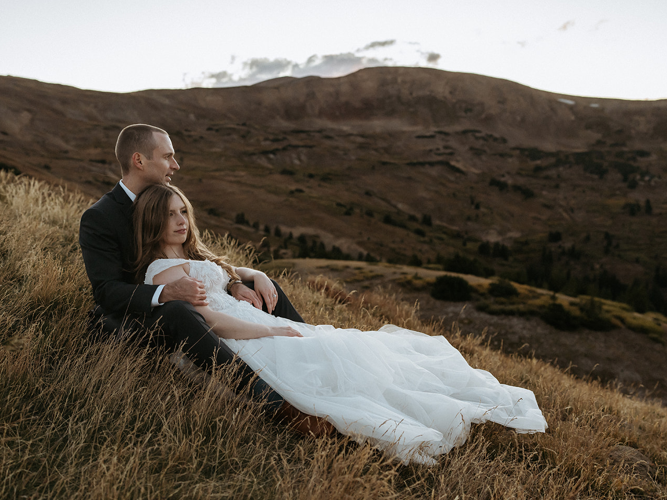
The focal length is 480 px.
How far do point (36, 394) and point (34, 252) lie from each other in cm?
281

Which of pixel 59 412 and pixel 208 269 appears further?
pixel 208 269

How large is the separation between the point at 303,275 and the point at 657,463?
9.42 meters

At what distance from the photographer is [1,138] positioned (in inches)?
2619

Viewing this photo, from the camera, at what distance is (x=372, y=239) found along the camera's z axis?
151ft

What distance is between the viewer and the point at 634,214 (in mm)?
67648

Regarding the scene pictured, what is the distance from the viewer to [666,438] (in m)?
4.99

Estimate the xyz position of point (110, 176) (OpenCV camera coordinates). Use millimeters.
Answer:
(-25388, -8403, 54286)

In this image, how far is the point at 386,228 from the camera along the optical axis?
166 ft

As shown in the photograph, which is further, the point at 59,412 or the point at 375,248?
the point at 375,248

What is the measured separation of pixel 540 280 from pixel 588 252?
99.6ft

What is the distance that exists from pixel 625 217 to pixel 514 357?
7036 centimetres

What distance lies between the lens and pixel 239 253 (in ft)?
29.8

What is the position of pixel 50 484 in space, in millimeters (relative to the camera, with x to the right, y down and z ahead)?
(-1328, 1099, 2224)

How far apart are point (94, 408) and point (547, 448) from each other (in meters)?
3.19

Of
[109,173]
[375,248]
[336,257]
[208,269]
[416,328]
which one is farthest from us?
[109,173]

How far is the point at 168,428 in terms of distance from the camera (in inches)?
106

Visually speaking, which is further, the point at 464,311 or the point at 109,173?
the point at 109,173

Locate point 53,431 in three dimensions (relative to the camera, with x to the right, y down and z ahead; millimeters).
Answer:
(-1501, 976, 2545)

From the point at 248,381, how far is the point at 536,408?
2220 millimetres

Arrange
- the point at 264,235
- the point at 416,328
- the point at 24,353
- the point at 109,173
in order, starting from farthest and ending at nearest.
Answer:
the point at 109,173, the point at 264,235, the point at 416,328, the point at 24,353

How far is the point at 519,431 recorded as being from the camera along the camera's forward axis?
3.55 m

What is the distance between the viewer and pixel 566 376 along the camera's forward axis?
26.3ft
